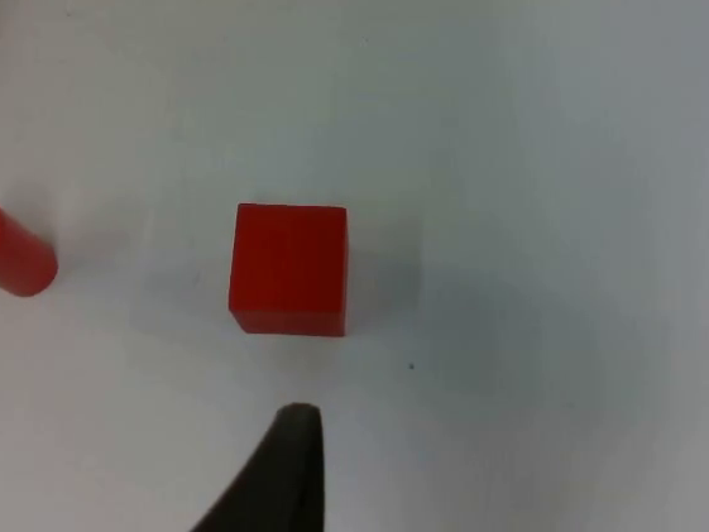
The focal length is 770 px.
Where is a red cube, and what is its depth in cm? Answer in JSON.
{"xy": [288, 271], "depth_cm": 32.3}
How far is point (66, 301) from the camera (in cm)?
37.3
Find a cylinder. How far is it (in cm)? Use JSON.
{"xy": [3, 252], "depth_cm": 32.6}
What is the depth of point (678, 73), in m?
0.414
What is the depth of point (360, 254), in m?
0.380
